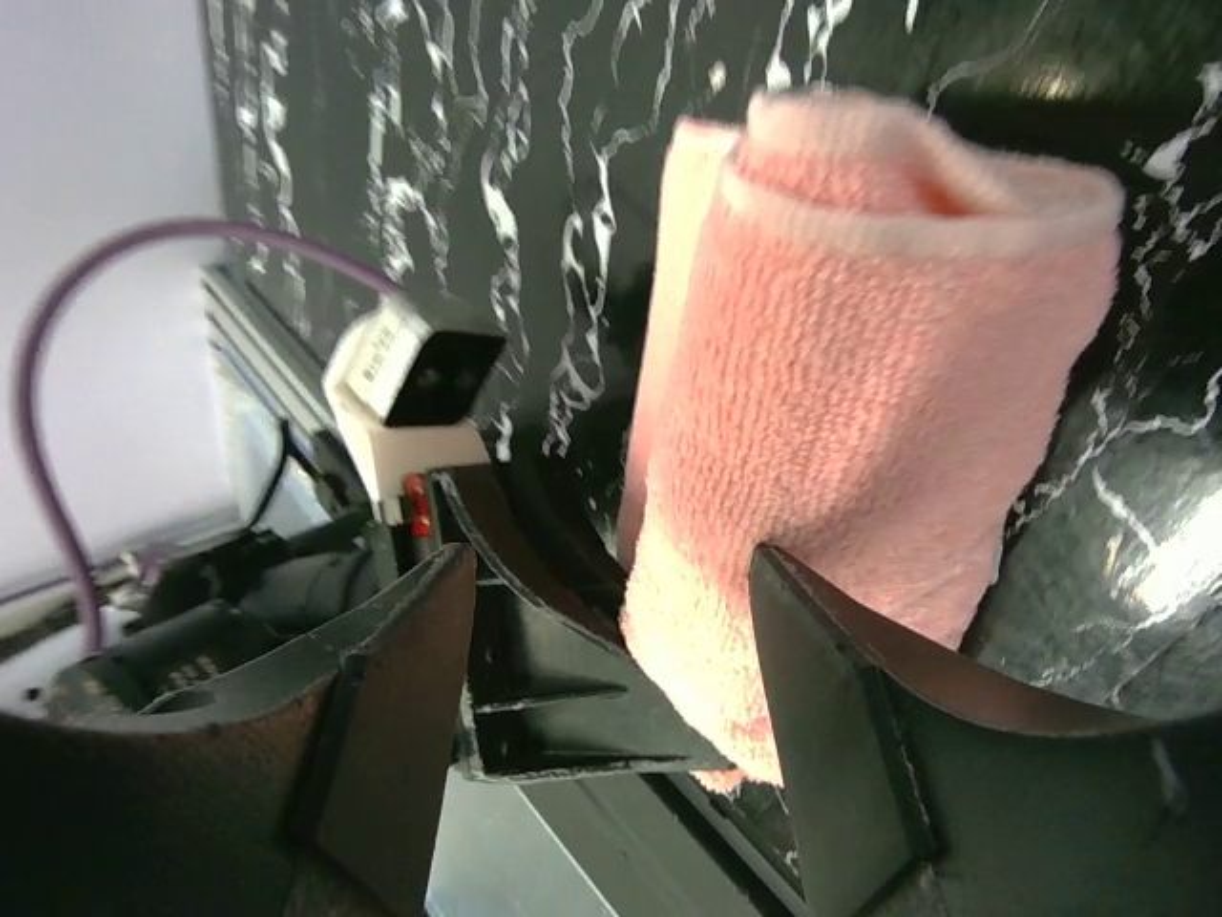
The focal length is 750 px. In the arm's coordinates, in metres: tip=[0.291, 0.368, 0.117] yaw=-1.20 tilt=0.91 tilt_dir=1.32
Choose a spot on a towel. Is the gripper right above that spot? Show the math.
Towel: at (884, 291)
Spot straight below the gripper: (691, 524)
Error right in the picture ~ 0.036 m
Error up in the picture ~ 0.055 m
Picture right, in the arm's axes = (cos(yaw), sin(yaw)) = (cos(-1.20), sin(-1.20)) = (0.362, -0.932)
Picture up, in the arm's axes = (-sin(yaw), cos(yaw)) = (0.932, 0.362)
Move = error right * picture right + error up * picture up = 0.036 * (0.362, -0.932) + 0.055 * (0.932, 0.362) = (0.064, -0.014) m
New position = tip + move = (0.291, 0.368) + (0.064, -0.014) = (0.355, 0.354) m
Distance to move = sqrt(0.064**2 + (-0.014)**2) = 0.066 m
Lined up (within 0.02 m)? 0.066 >= 0.02, so no
